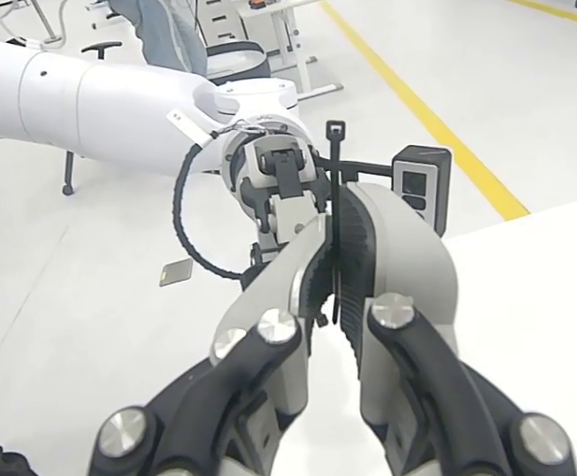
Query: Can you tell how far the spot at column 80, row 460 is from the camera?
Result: 47.8 in
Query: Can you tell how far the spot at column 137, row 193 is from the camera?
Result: 89.6 in
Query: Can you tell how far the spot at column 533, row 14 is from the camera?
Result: 112.8 in
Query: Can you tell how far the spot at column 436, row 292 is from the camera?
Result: 3.8 in
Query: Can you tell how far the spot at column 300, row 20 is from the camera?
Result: 158.6 in
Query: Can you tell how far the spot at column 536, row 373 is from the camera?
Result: 15.0 in
